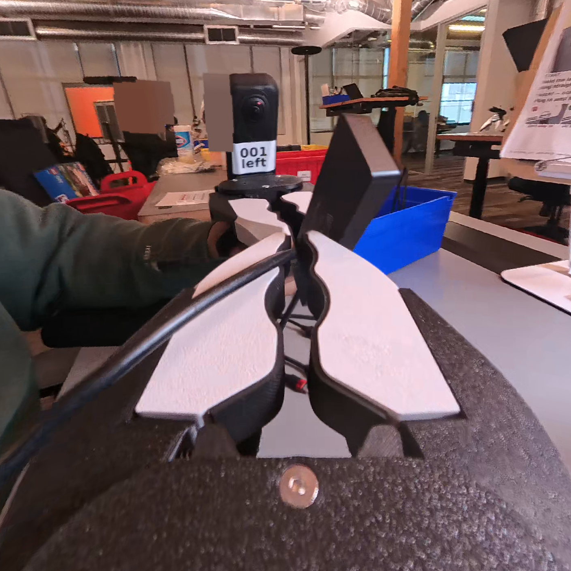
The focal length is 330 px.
From the viewpoint of this photo, the hub @ column 351, row 178 is 0.112 metres away.
The range from the camera to the blue bin @ column 406, row 229 is 0.463 metres.
Of the spot at pixel column 165, row 425 and the spot at pixel column 447, row 15, the one with the larger depth is the spot at pixel column 447, row 15.
The straight-line distance between the spot at pixel column 12, row 267 and the spot at pixel column 285, row 255 is 0.362 metres.
